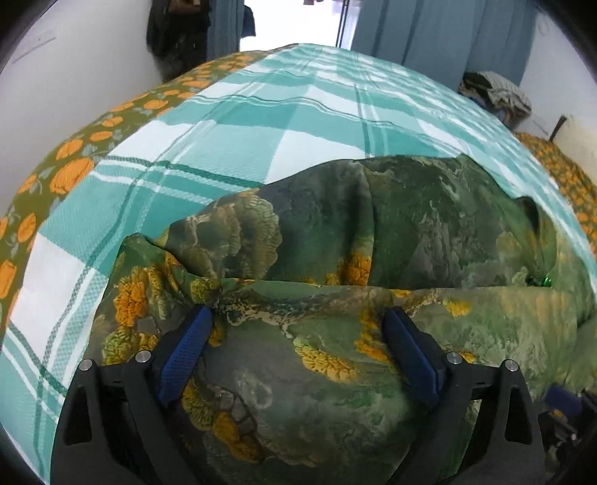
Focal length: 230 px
Please report the distance between the lens and the teal-and-white checked cotton cover at column 261, row 123. Use a full sentence.
The z-distance from the camera to the teal-and-white checked cotton cover at column 261, row 123 is 191 mm.
What's the camera depth reading for the spot at pixel column 125, row 103? Use a full sentence.
The depth of the spot at pixel column 125, row 103 is 225 mm.
depth from camera for the spot at pixel column 403, row 287
Use a full sentence.
Seen from the camera, the spot at pixel column 403, row 287 lies at a depth of 100 mm.
Which one is closer up, the spot at pixel column 194, row 345 or the spot at pixel column 188, row 206? Use a full sentence.
Weighing the spot at pixel column 194, row 345 against the spot at pixel column 188, row 206 for camera distance, the nearer is the spot at pixel column 194, row 345.
depth from camera for the spot at pixel column 217, row 179
Use a full sentence.
From the viewpoint of this photo, the spot at pixel column 217, row 179 is 137 mm away.
Find the depth of the spot at pixel column 289, row 104. Use a full sentence.
The estimated depth of the spot at pixel column 289, row 104 from the camera is 232 mm.
What is the depth value of the spot at pixel column 257, row 144? Use a full sentence.
The camera sees the spot at pixel column 257, row 144 at a depth of 167 mm.
Distance between the spot at pixel column 125, row 103 and the teal-and-white checked cotton cover at column 261, row 123 please
Use a full sentence.
The distance separating the spot at pixel column 125, row 103 and the teal-and-white checked cotton cover at column 261, row 123 is roughly 254 mm.
